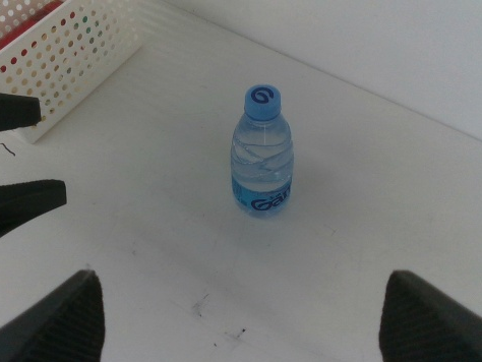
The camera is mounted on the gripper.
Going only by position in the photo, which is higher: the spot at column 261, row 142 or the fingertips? The spot at column 261, row 142 is higher in the photo.
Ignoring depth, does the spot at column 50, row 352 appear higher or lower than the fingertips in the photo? In the photo, the spot at column 50, row 352 appears lower than the fingertips.
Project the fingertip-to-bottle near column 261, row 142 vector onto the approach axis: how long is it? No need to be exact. Along where the gripper points, the separation between its tips and the bottle near column 261, row 142 is 308 mm.
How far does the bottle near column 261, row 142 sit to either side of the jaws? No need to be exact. The left/right displacement of the bottle near column 261, row 142 relative to the tool tip is 34 mm right.
